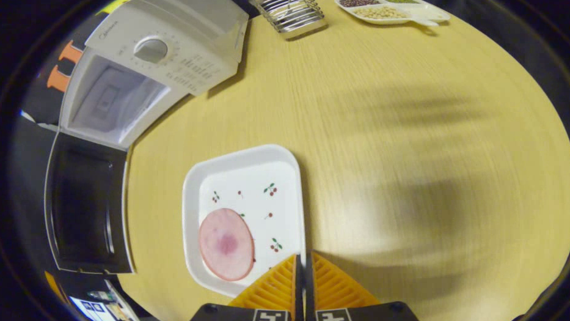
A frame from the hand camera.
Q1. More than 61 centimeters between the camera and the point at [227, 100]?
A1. no

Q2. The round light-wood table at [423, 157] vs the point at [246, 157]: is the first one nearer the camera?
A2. yes

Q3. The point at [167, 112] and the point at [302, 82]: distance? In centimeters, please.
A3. 29.3

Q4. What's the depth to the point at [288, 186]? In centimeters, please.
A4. 16.9

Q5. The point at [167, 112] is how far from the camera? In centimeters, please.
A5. 34.0

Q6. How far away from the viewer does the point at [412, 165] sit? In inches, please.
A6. 5.1

